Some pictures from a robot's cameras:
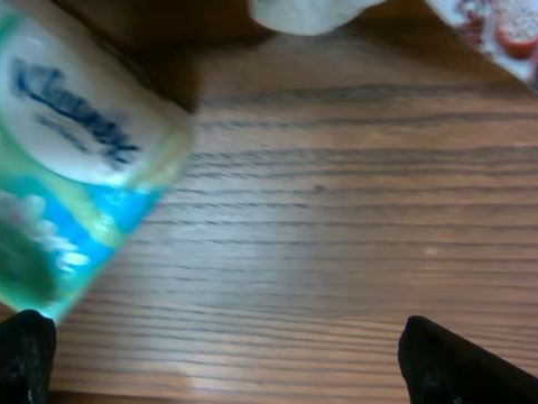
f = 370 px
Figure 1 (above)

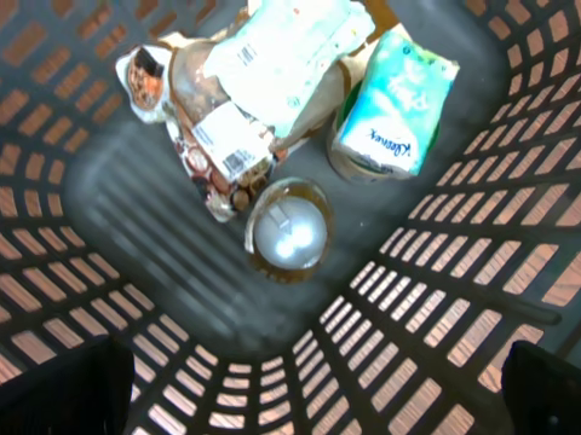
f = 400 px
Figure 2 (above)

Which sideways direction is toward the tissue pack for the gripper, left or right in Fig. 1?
left
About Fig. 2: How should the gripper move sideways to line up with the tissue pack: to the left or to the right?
right
